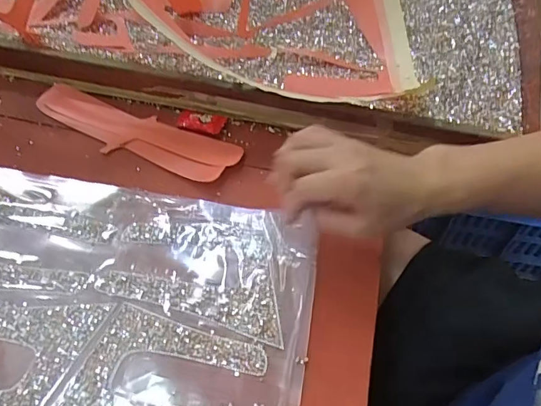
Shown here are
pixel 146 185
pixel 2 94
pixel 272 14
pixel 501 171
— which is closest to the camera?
pixel 501 171

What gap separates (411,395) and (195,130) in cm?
33.4

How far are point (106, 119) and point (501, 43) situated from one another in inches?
18.22

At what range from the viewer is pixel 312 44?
1.927 ft

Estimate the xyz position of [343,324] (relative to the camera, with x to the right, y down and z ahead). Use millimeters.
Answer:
(57, 96, 372)

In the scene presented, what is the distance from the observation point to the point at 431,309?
1.510 ft

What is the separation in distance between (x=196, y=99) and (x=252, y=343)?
266 millimetres

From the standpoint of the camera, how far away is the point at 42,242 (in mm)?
418

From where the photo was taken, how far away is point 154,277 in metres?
0.399

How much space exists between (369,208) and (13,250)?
1.004ft

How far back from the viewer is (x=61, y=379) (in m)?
0.349

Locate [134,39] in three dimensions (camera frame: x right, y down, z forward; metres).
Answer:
(-0.169, -0.203, 0.589)

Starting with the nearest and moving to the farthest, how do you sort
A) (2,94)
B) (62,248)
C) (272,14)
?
(62,248) < (2,94) < (272,14)

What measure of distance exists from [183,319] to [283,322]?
3.16 inches

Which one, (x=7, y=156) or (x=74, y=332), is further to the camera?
(x=7, y=156)

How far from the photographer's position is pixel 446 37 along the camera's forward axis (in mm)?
567

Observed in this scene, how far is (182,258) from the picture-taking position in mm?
411

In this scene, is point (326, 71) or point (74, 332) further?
point (326, 71)

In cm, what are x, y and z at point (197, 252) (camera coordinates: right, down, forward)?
(-6.4, 4.4, 41.6)

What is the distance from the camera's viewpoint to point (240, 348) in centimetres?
36.7

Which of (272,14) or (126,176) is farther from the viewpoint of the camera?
(272,14)

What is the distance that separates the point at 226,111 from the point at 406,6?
0.977ft

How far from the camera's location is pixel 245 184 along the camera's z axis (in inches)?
18.22
